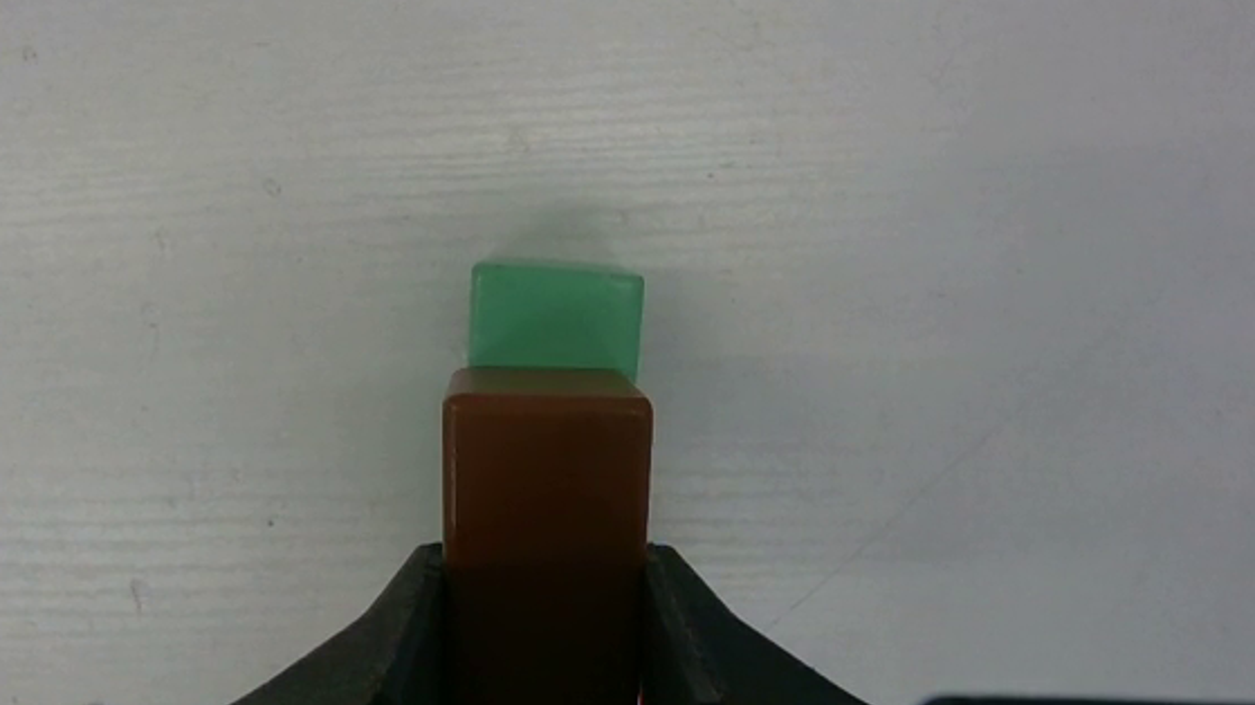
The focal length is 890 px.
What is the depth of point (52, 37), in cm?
16.2
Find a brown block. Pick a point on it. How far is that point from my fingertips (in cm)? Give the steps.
Where the fingertips would meet: pixel (550, 544), depth ≈ 14.9 cm
Brown block: pixel (548, 445), depth ≈ 12.4 cm
Forward = object depth - fingertip depth = 12.4 - 14.9 = -2.5 cm
Right of the fingertips ≈ 0.0 cm
Down from the fingertips ≈ -1.7 cm
Total distance = sqrt(forward^2 + right^2 + down^2) = sqrt((-2.5)^2 + 0.0^2 + (-1.7)^2) = 3.0 cm
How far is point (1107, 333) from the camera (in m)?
0.184
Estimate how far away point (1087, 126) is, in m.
0.174
